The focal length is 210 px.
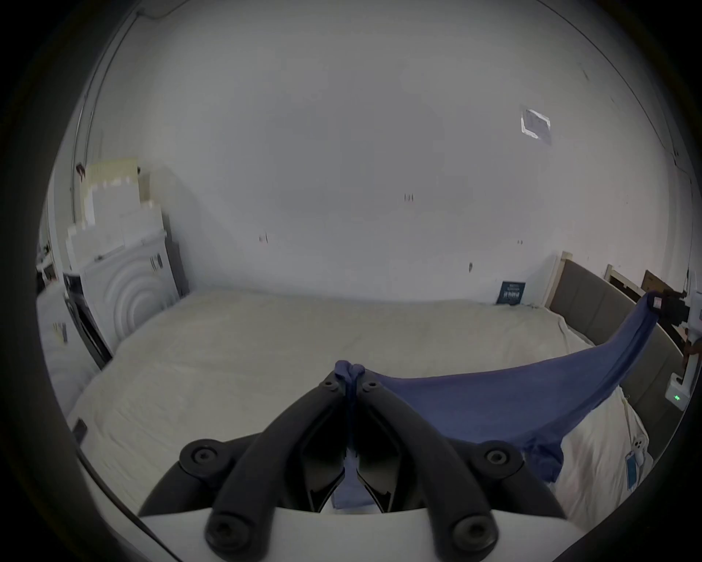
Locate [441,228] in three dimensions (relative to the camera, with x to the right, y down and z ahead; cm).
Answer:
(38.8, -23.2, 82.9)

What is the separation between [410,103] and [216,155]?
91.1cm

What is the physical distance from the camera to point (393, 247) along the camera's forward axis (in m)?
0.883

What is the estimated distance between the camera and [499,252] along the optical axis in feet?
2.756

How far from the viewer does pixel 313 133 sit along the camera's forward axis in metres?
0.703

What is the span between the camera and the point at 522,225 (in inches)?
30.31

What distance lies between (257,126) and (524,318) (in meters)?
1.525

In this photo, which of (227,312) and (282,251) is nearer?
(227,312)

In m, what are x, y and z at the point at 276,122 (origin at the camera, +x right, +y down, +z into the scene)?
(-0.323, -0.688, 0.682)

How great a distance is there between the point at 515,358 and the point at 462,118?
3.165ft

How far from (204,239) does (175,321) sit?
1.607ft

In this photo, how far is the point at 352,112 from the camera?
2.153ft

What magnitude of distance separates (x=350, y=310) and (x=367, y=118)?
2.637ft

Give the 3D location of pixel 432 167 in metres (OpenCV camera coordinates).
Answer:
(0.332, -0.467, 0.727)

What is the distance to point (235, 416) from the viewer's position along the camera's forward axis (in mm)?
374

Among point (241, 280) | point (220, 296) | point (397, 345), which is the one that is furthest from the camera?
point (241, 280)

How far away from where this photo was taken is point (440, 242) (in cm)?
85.3

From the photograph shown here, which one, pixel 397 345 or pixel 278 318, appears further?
pixel 278 318

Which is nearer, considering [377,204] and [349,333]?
[349,333]

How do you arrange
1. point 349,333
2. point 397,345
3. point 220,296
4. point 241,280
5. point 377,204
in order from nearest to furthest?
point 397,345 → point 349,333 → point 377,204 → point 220,296 → point 241,280

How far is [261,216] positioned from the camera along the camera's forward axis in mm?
868

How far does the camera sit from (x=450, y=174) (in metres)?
0.728

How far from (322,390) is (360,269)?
33.68 inches
